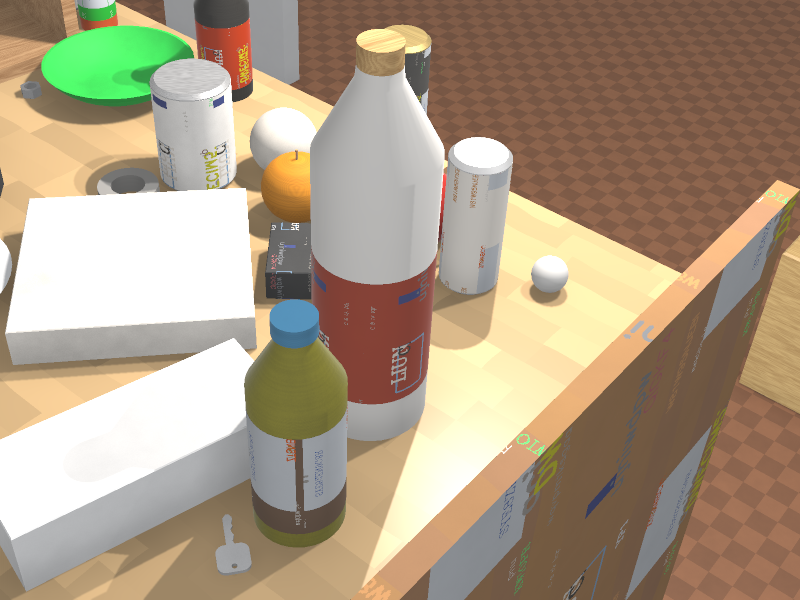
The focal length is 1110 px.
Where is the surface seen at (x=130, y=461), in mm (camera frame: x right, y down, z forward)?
(-181, 108, 748)

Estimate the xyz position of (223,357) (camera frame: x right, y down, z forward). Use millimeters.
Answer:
(-131, 43, 827)

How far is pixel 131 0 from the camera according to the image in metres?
3.258

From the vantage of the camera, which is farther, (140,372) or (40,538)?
(140,372)

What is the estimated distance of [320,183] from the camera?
71.3 cm

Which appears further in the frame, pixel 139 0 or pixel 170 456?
pixel 139 0

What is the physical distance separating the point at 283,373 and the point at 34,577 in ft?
0.730

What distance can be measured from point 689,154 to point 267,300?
200.7cm

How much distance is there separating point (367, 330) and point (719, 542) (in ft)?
4.199

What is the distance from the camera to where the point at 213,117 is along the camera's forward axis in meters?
1.025

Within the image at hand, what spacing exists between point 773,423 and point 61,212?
1502 mm

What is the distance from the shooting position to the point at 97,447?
75.6 centimetres

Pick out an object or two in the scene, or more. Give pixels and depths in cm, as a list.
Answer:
- box (123, 463): 74.6 cm
- key (232, 553): 75.9 cm

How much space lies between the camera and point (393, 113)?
68.4 cm

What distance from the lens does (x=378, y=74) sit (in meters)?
0.673

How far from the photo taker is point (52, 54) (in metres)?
1.212

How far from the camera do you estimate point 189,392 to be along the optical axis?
798mm

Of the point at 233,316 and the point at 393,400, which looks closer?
the point at 393,400
